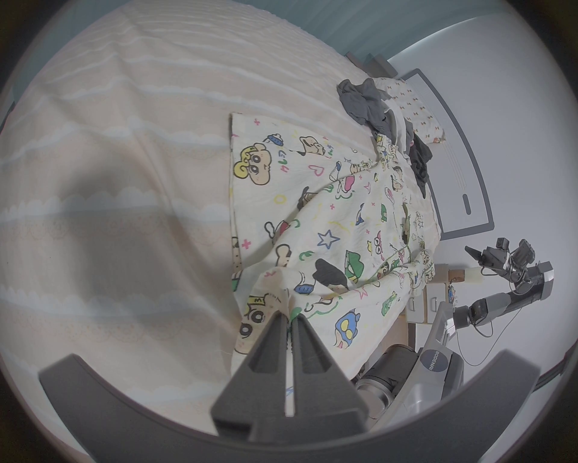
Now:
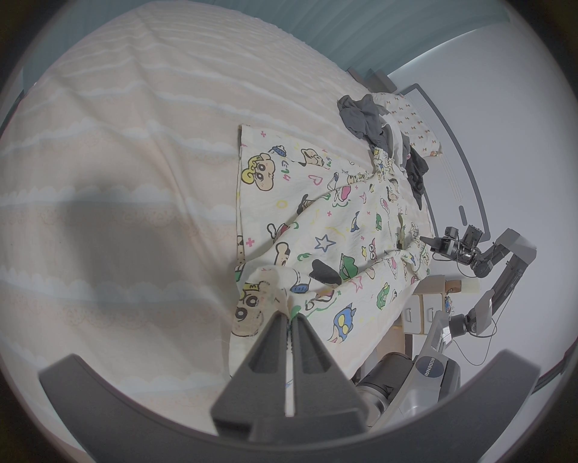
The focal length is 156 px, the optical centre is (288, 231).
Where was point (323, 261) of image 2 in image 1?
[327, 260]
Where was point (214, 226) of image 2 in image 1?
[206, 229]
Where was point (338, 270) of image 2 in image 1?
[343, 269]
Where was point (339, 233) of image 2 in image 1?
[343, 228]
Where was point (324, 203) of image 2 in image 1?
[327, 195]
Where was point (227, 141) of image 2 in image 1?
[216, 132]
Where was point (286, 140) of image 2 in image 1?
[283, 128]
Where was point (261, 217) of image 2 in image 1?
[257, 214]
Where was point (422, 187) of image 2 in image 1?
[426, 174]
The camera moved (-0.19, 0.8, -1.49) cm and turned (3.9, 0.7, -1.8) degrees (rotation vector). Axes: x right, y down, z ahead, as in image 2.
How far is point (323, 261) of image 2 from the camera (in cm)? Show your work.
Match in image 1: (327, 260)
Lens distortion: small
With the camera's turn undone = (327, 260) rotated by (-3.9, -0.7, 1.8) degrees = (324, 272)
Parallax in y = 272 - 261 = 11 px
Pixels from centre = 272 - 231 = 41 px
Depth = (focal length · move down - pixels from centre · move ahead) / parallax = (156 · 0.8 - 41 · (-1.49)) / 11 = (124.8 - (-61.09)) / 11 = 185.89 / 11 = 16.9 cm
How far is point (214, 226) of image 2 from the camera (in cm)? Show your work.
Match in image 1: (206, 229)
Lens distortion: too large to triangulate
Estimated depth ≈ 12.9 cm
